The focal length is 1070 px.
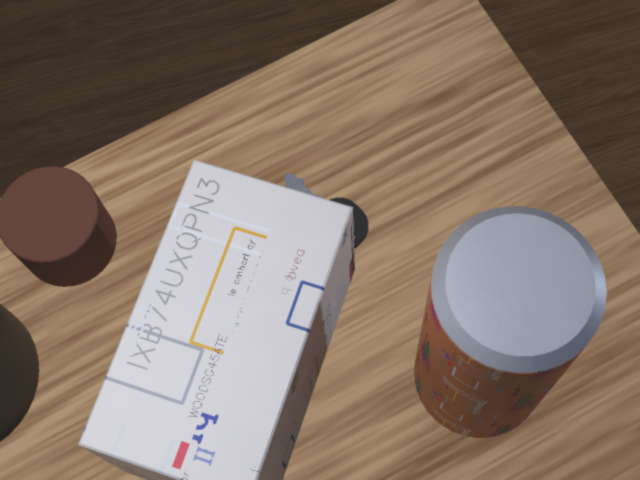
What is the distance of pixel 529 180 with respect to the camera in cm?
47.6

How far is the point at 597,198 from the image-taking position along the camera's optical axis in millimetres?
472

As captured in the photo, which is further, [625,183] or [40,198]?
[625,183]

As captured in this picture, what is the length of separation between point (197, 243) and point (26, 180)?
100mm

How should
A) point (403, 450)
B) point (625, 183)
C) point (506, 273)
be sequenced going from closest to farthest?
point (506, 273)
point (403, 450)
point (625, 183)

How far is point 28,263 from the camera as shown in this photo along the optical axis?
1.447 ft

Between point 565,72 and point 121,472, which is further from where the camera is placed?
point 565,72

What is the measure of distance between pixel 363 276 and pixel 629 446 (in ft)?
0.43

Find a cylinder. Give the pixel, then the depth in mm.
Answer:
[57,226], 439 mm

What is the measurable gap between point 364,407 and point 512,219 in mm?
146

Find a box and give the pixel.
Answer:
(226, 333)

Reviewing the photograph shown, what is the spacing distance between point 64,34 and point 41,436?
1.46 metres

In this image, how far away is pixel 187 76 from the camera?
1.77m

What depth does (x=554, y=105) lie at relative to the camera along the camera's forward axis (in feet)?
5.66

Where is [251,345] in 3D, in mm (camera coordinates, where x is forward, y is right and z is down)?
(377, -24, 37)

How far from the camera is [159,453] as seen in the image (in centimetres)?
36.6

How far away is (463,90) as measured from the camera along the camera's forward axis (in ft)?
1.61

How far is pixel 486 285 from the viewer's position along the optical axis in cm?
32.2

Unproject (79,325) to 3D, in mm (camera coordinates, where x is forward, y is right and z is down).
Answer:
(462, -104, 37)
